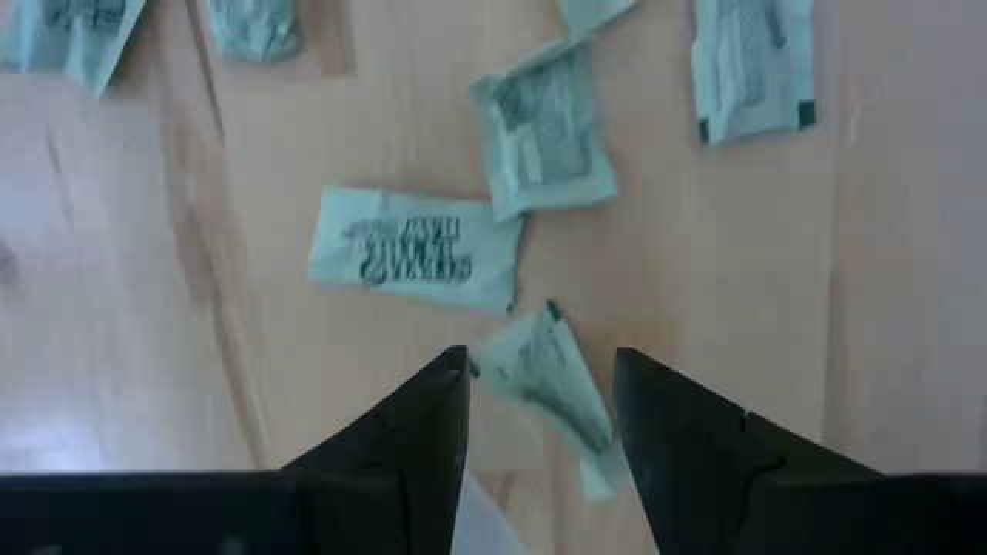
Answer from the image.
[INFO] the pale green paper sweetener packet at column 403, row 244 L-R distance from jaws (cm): left by 4
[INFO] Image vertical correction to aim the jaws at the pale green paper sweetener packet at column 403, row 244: up
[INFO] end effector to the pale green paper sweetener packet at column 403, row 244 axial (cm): 4
